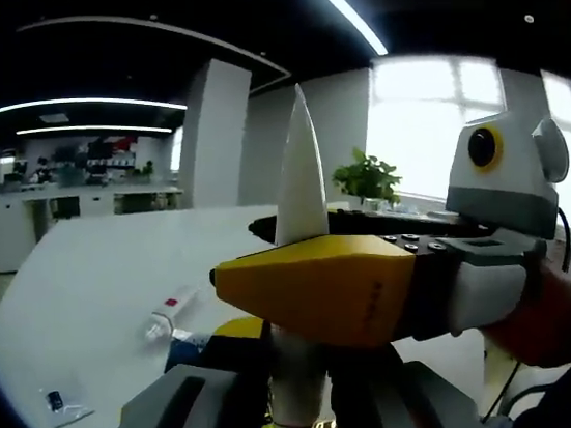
Query: whats closer to the camera the spot at [211, 200] or the spot at [289, 372]
Result: spot at [289, 372]
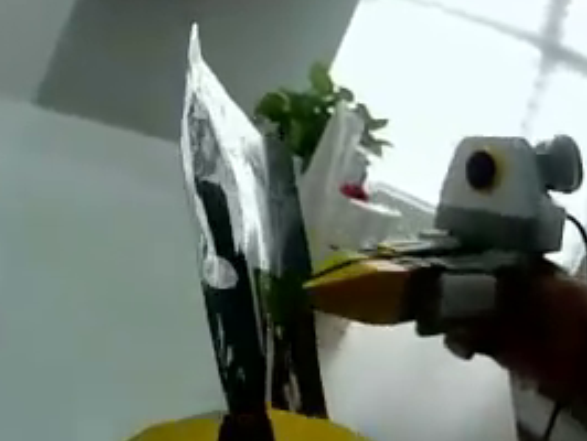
Query: whats closer to the camera the spot at [5, 325] or the potted plant seen at [307, 111]
Result: spot at [5, 325]
